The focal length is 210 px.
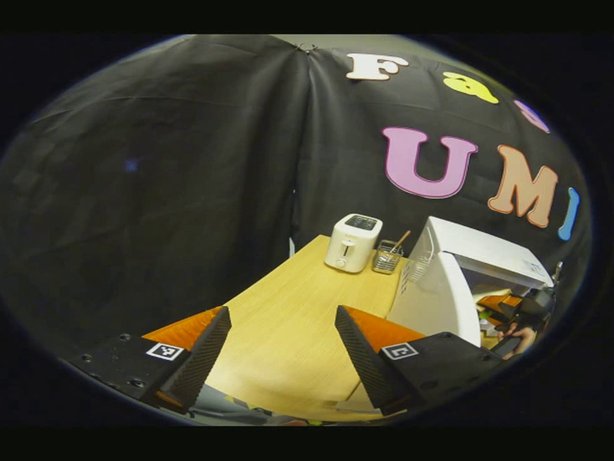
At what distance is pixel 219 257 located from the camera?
0.592 m

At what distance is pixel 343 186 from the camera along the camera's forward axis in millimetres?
737

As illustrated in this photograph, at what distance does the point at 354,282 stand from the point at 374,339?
0.495 m

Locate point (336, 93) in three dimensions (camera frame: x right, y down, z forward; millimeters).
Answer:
(130, -582, 602)

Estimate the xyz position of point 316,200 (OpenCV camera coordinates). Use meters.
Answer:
(0.040, -0.132, 0.793)

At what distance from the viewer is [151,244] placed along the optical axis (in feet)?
1.282

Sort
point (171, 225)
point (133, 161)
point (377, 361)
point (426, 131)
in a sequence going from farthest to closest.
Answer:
point (426, 131) → point (171, 225) → point (133, 161) → point (377, 361)

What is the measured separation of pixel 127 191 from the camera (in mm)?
306

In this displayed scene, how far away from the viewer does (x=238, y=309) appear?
0.397 meters

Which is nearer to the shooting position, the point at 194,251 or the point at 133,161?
the point at 133,161

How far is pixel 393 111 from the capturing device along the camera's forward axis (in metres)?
0.544

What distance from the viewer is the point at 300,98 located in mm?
609

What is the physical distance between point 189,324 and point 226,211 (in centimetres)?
51.0

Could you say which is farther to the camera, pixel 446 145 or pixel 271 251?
pixel 271 251

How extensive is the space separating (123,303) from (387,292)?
735 mm

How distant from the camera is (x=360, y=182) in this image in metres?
0.704

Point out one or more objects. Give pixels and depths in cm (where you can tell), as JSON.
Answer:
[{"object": "white microwave", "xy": [489, 253]}, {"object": "wire holder", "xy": [387, 257]}, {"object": "white toaster", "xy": [352, 241], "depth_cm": 55.3}]

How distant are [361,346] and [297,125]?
758 millimetres
